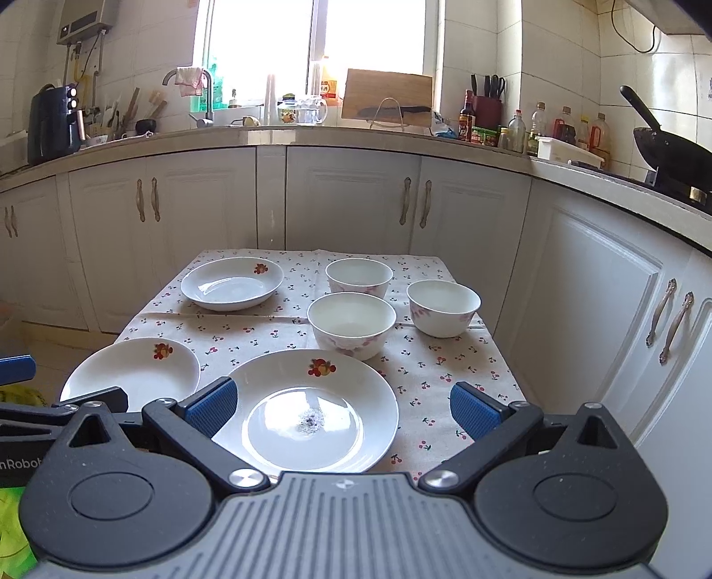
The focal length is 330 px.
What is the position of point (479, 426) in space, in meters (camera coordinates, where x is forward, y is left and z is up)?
(0.103, -0.046, -0.041)

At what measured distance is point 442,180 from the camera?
2.903 ft

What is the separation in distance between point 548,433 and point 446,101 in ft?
4.777

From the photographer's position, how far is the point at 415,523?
0.044m

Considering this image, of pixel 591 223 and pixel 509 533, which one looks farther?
pixel 591 223

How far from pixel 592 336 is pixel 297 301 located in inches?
26.63

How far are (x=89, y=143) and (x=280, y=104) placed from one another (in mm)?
831

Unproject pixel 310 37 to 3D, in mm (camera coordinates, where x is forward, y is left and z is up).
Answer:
(1116, 162, 1205)

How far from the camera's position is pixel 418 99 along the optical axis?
43.93 inches

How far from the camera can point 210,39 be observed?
1.059 m

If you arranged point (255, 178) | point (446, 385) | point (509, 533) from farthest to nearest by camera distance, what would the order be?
point (255, 178), point (446, 385), point (509, 533)

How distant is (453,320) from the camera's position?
420 mm

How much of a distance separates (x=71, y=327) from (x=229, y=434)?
1397 millimetres

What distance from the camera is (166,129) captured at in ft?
3.846

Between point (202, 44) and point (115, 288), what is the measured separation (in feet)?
3.748

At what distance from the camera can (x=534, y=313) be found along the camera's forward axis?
896 mm

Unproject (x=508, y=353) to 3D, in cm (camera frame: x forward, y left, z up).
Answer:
(104.6, -56.2, -16.3)

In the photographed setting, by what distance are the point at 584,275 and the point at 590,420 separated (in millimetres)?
791

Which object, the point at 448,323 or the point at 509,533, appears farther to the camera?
the point at 448,323

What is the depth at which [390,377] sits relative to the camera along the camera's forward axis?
15.29 inches

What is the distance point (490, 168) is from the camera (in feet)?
2.823

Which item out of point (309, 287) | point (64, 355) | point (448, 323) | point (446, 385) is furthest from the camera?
point (64, 355)
